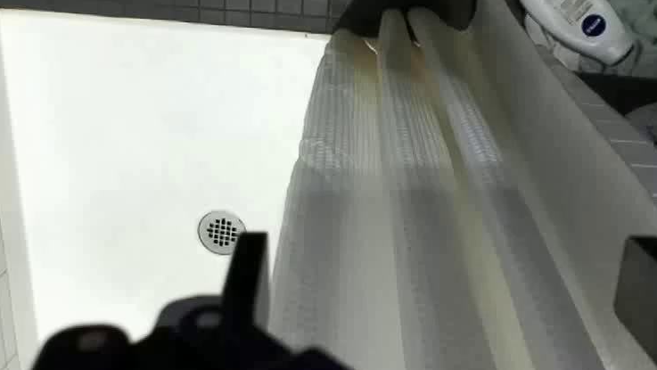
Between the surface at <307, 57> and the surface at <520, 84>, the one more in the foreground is the surface at <520, 84>.
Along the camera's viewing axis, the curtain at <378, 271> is 0.38 m out.
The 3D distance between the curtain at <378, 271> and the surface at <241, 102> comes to 1.04 m.
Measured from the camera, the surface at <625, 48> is 1.16 m away.
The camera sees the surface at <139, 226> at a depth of 1.55 m.
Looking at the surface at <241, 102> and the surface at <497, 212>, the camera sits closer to the surface at <497, 212>.
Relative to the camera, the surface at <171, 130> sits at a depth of 1.42 m.
